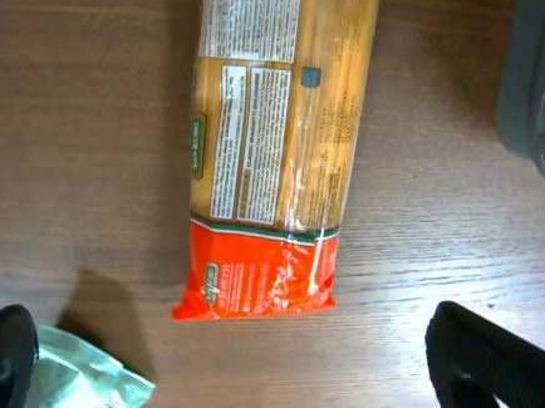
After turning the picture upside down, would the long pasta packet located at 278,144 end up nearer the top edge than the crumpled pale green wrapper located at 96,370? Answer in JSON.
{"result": "no"}
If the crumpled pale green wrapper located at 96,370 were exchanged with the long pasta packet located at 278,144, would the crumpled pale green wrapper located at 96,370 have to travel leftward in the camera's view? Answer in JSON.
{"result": "no"}
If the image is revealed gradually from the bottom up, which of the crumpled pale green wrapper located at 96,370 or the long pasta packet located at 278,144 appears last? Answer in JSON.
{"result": "the long pasta packet"}
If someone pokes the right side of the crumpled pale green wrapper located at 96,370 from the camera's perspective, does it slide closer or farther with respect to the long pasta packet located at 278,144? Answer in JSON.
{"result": "farther"}
